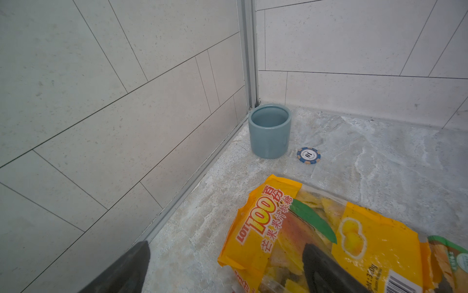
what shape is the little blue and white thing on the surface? it's a flat round disc.
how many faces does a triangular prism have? a triangular prism has five faces.
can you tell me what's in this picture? a blue-grey cup, a small round disc and a big yellow packet lie on a grey marbled surface between pale tiled walls, with dark gripper fingers at the bottom edge.
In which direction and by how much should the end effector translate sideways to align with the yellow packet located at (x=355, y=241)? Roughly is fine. Roughly 0.13 m to the right.
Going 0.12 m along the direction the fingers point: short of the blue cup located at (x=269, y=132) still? yes
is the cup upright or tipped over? upright
